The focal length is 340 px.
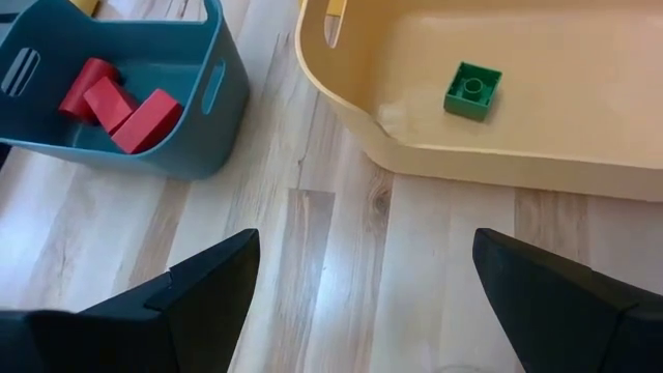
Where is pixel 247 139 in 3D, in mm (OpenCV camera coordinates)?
(-78, -45, 300)

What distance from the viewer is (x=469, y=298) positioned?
0.224m

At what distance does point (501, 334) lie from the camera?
0.701 feet

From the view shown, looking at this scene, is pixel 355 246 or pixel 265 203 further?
pixel 265 203

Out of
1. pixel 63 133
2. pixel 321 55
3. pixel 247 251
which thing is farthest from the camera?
pixel 63 133

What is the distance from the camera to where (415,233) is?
0.804 feet

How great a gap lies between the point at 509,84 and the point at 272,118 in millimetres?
199

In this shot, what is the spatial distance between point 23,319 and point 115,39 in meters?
0.378

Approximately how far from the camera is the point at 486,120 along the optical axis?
0.846ft

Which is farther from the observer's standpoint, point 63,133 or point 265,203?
point 63,133

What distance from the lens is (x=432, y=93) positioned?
0.275 m

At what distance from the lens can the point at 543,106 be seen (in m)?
0.253

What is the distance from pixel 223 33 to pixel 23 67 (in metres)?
0.200

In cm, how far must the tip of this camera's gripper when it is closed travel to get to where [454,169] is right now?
12.9

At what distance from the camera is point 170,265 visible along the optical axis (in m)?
0.274

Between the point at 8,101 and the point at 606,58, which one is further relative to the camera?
the point at 8,101

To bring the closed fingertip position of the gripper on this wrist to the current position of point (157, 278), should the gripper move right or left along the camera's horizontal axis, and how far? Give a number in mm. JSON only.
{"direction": "left", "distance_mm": 49}

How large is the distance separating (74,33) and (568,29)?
442 millimetres

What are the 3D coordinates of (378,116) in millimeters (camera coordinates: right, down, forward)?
(36, -60, 277)

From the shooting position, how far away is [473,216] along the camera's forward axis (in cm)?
24.1

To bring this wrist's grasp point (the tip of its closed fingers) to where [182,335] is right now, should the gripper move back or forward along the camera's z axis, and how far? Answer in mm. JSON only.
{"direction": "back", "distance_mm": 43}

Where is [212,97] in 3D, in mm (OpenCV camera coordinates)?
(-94, -71, 259)

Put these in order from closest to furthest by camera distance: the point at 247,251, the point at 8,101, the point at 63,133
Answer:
the point at 247,251
the point at 8,101
the point at 63,133

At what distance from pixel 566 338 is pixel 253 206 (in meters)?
0.238

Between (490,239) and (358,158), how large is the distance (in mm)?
184

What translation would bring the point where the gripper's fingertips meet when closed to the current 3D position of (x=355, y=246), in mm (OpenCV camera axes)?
(6, 23, 141)

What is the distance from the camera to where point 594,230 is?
223 mm
